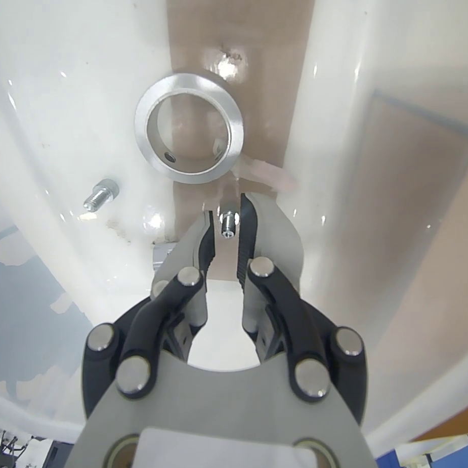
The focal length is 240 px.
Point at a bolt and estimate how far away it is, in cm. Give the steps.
Position in the image: (101, 195)
Endpoints: (86, 210), (115, 181)
Span in pixels = √((115 − 86)² + (210 − 181)²) = 41 px
Actual span ≈ 2.3 cm
Depth = focal length × actual span ÷ span in pixels = 240 × 2.3 ÷ 41 = 13.5 cm
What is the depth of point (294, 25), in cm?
9.5
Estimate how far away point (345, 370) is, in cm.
6.3
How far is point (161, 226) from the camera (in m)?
0.157
